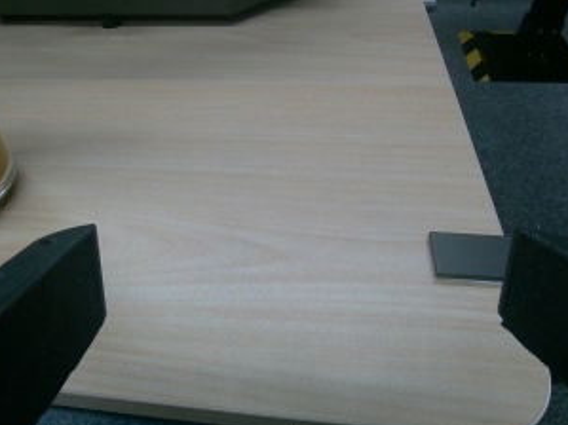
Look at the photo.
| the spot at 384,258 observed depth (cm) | 15 |
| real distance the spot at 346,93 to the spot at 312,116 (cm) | 3 |
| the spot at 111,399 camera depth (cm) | 12 |
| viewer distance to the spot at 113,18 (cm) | 29 |
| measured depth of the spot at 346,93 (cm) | 22 |
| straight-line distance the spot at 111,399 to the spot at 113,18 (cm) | 27 |
